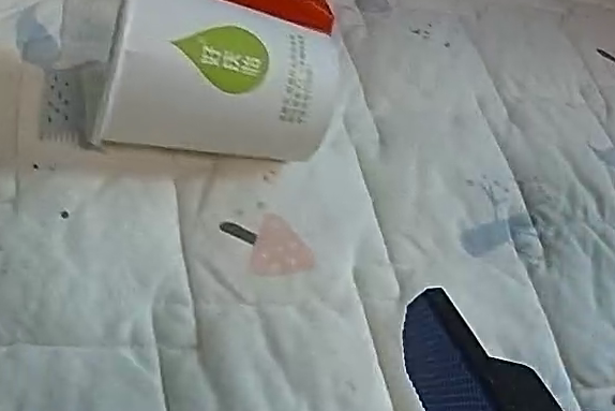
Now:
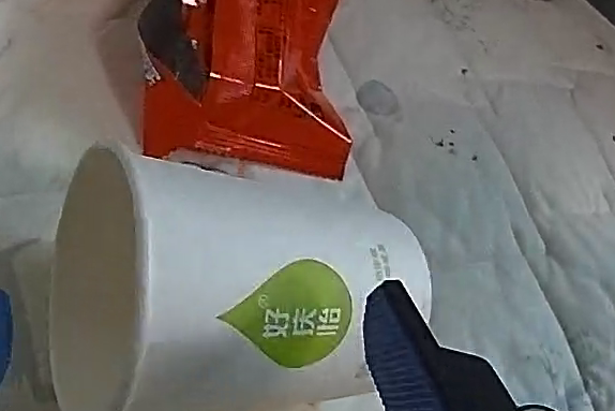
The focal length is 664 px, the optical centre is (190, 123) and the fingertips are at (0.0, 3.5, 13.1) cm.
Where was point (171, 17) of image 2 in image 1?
out of view
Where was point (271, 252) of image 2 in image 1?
[215, 21]
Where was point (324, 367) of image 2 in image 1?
[257, 109]
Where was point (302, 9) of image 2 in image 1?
out of view
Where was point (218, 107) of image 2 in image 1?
out of view
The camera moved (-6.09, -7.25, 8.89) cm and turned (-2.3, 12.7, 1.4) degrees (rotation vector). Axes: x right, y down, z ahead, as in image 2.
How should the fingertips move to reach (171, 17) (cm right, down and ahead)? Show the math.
In image 1: out of view, so can't triangulate
Estimated depth ≈ 22.0 cm
Right of the camera = (x - centre x) × depth / focal length = (171 - 190) × 22.0 / 664 = -0.6 cm
Down from the camera = (y - centre y) × depth / focal length = (17 - 123) × 22.0 / 664 = -3.5 cm
From the fingertips = (right, down, depth) - fingertips = (-0.6, -3.5, 22.0) - (0.0, 3.5, 13.1) = (-0.6, -7.0, 8.9) cm
Between the fingers? no
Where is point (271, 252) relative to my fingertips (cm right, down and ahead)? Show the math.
In image 1: (215, 21)
Lens distortion: small
Corrected for the turn = (215, 21) rotated by (2.3, -12.7, -1.4) degrees = (63, -7)
Shift in y = -7 - 252 = -259 px
Pixels from centre = -7 - 123 = -130 px
Depth = (focal length × move down - pixels from centre × move ahead) / shift = (664 × (-7.25) - (-130) × 8.89) / (-259) = (-4814 - (-1155.7)) / (-259) = -3658.3 / (-259) = 14.1 cm
Right of the camera = (x - centre x) × depth / focal length = (271 - 190) × 14.1 / 664 = 1.7 cm
Down from the camera = (y - centre y) × depth / focal length = (252 - 123) × 14.1 / 664 = 2.7 cm
From the fingertips = (right, down, depth) - fingertips = (1.7, 2.7, 14.1) - (0.0, 3.5, 13.1) = (1.7, -0.8, 1.0) cm
Between the fingers? maybe
